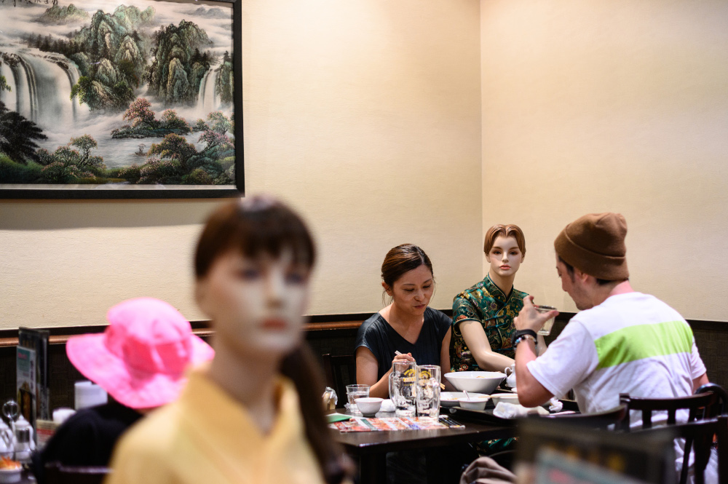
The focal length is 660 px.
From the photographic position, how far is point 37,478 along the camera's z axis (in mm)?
1348

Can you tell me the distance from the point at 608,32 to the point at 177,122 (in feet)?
7.63

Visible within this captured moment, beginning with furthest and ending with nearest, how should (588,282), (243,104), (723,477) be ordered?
(243,104), (588,282), (723,477)

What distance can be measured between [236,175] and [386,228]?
98 centimetres

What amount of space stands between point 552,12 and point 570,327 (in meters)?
2.57

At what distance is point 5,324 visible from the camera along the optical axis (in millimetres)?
3084

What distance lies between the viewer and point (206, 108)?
11.5 ft

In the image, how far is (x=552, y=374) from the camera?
1896 mm

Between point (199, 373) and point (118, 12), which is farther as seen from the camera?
point (118, 12)

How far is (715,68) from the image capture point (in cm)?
294

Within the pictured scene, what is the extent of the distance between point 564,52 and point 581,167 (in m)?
0.68

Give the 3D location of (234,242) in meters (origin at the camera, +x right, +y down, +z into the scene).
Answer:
(-0.13, 0.00, 0.68)

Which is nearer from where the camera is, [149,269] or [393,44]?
[149,269]

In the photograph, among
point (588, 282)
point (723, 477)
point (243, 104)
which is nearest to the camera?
point (723, 477)

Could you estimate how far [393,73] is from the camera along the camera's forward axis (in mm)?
4070

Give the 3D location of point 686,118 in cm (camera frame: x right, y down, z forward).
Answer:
(150, -57, 306)

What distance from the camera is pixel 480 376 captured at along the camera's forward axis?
8.70 feet

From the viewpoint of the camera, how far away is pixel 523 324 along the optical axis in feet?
7.13

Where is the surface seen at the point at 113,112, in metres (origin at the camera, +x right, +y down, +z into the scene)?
(-1.25, -0.65, 3.28)

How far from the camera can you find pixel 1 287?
122 inches

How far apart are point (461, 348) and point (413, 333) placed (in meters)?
0.37

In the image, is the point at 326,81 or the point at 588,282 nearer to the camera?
the point at 588,282

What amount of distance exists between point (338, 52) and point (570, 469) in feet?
11.9
